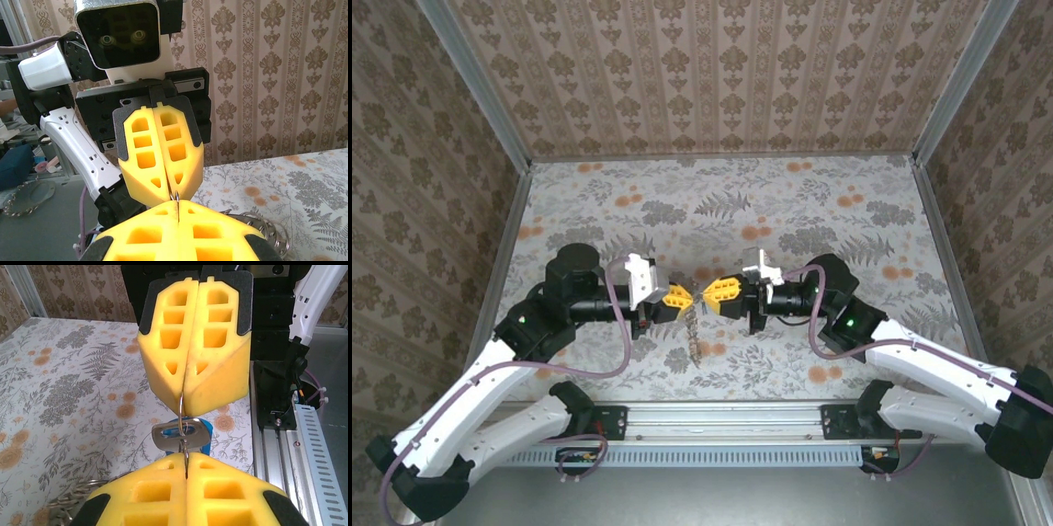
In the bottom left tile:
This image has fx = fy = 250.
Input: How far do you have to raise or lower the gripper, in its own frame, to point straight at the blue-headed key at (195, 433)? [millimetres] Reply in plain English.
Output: You need 5 millimeters up.
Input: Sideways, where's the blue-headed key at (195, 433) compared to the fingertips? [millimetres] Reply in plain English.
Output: For the blue-headed key at (195, 433): 4 millimeters right.
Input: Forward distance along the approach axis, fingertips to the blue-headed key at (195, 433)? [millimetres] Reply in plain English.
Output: 13 millimeters forward.
